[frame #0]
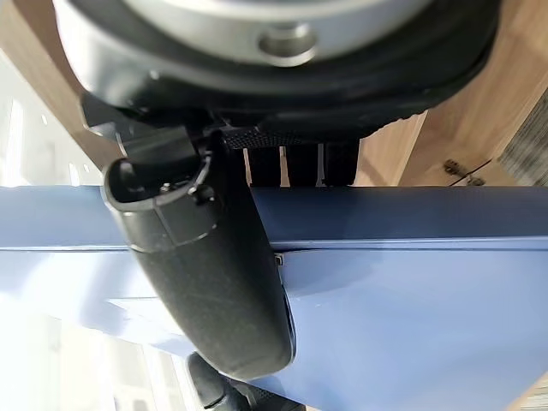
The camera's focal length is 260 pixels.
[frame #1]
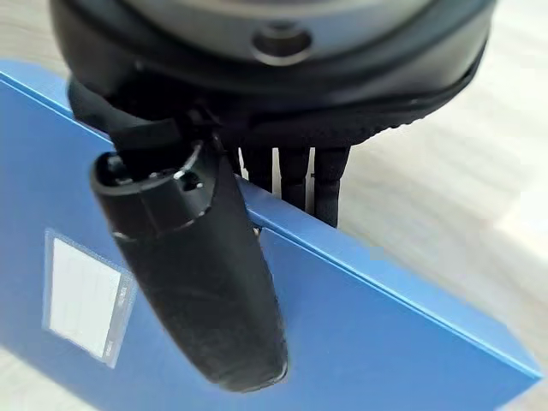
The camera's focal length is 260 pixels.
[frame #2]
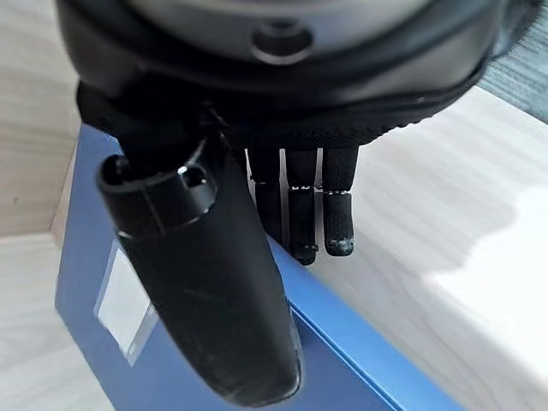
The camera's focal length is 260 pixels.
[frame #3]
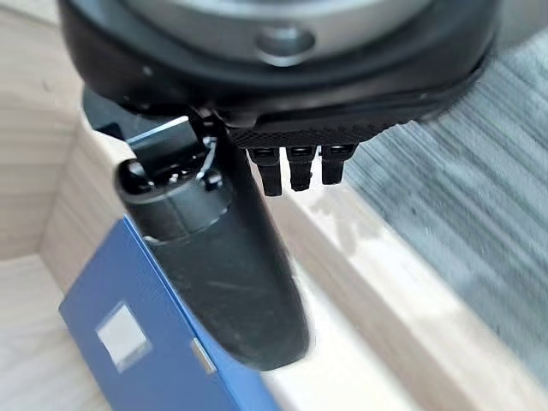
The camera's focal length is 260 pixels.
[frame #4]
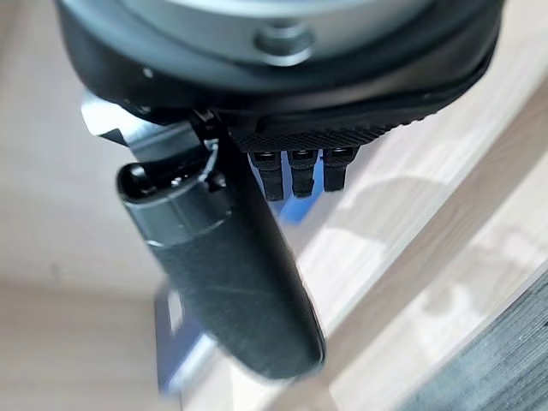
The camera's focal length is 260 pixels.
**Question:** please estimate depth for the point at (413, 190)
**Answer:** 22.9 cm

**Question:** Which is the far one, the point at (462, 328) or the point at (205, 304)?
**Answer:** the point at (462, 328)

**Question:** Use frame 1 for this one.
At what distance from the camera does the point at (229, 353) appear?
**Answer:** 6.9 cm

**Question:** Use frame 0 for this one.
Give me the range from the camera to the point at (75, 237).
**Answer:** 11.1 cm

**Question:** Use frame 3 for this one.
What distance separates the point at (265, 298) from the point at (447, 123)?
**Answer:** 58.1 cm

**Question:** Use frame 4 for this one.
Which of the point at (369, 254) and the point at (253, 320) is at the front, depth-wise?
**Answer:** the point at (253, 320)

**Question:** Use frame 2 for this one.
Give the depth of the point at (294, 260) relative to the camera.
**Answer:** 12.5 cm

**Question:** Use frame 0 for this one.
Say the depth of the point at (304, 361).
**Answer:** 15.7 cm

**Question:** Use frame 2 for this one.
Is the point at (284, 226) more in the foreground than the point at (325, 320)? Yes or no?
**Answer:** no

